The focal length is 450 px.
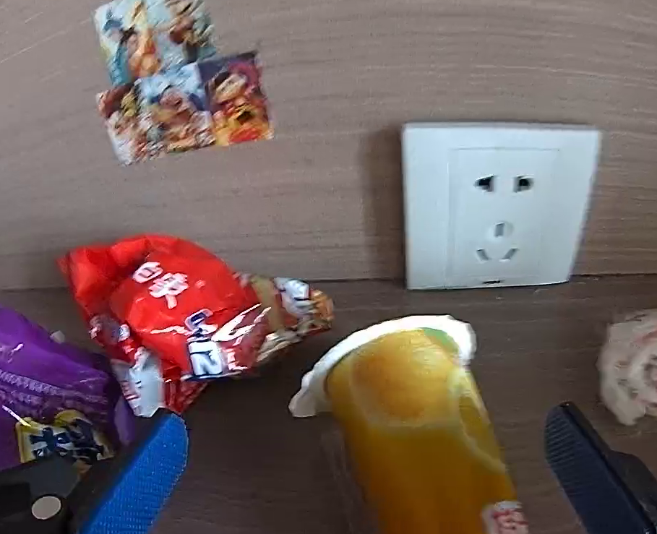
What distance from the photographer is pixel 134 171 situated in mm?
208

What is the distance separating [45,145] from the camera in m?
0.202

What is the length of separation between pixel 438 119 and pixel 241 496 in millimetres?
167

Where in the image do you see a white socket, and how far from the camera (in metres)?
(497,207), 0.183 metres

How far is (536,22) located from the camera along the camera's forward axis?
139 mm

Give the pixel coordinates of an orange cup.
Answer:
(432,481)

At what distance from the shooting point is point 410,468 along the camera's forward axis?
0.106 metres

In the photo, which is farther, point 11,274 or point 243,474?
point 11,274

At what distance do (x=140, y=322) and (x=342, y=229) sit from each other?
10.7 centimetres

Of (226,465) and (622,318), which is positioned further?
(622,318)

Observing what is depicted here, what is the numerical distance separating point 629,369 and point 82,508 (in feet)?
0.552

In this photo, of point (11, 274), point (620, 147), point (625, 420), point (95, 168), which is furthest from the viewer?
point (11, 274)

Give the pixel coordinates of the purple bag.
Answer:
[13,387]

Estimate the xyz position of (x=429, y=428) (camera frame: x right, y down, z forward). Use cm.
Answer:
(2.6, 4.3, 11.0)

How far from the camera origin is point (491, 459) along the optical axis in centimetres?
10.4

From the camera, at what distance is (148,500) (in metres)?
0.084

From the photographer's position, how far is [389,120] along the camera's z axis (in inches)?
6.98

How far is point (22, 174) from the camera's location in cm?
21.5

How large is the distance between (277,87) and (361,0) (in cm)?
5.0

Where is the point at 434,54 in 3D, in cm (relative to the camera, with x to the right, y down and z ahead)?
(4.0, -8.4, 15.6)
